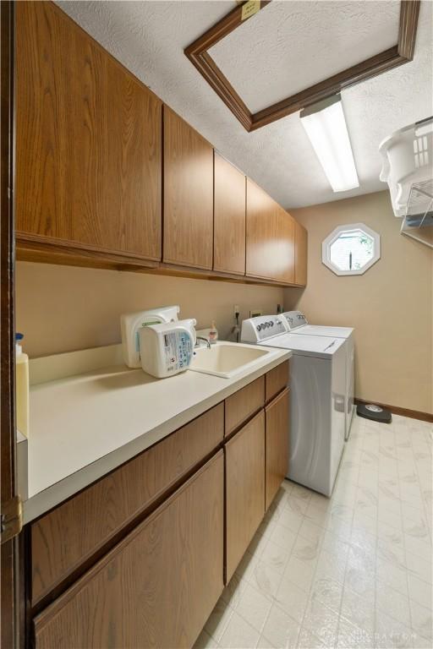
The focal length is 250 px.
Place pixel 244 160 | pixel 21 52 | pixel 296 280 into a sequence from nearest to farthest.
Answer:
pixel 21 52 < pixel 244 160 < pixel 296 280

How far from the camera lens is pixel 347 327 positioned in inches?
117

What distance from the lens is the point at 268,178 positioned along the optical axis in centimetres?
240

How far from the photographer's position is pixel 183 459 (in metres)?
0.79

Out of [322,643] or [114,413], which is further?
[322,643]

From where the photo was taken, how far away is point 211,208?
4.62 feet

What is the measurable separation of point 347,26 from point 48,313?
1.75 meters

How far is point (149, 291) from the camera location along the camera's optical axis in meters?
1.52

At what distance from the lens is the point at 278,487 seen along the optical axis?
157 cm

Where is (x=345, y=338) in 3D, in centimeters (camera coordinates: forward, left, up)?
(215, -110, -12)

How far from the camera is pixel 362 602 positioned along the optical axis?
1076mm

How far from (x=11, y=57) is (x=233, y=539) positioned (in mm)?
1522

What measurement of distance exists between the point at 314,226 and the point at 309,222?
0.08 meters

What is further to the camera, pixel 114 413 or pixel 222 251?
pixel 222 251

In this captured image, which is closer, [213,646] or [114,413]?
[114,413]

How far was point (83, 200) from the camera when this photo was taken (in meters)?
0.83

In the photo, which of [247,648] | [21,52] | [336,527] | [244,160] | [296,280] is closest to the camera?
[21,52]

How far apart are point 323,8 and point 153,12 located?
26.4 inches

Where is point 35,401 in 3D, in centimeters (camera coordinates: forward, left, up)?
(83, 60, -26)

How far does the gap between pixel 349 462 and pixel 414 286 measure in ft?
6.26

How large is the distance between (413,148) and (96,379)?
6.87 feet

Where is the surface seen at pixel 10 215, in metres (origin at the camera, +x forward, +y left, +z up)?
(0.34, 0.28, 0.15)

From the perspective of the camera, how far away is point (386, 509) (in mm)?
1560
